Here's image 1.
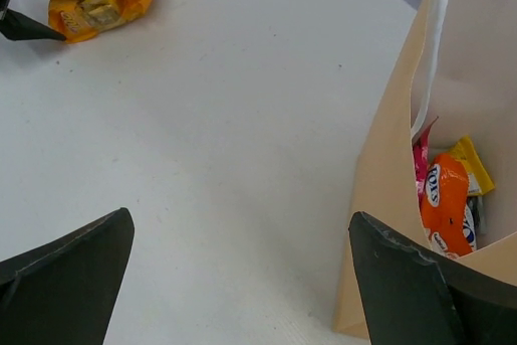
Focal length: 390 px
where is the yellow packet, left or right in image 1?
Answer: right
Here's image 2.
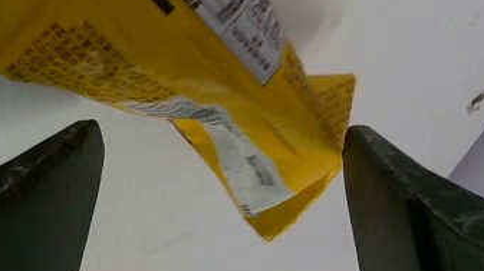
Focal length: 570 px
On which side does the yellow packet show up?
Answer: left
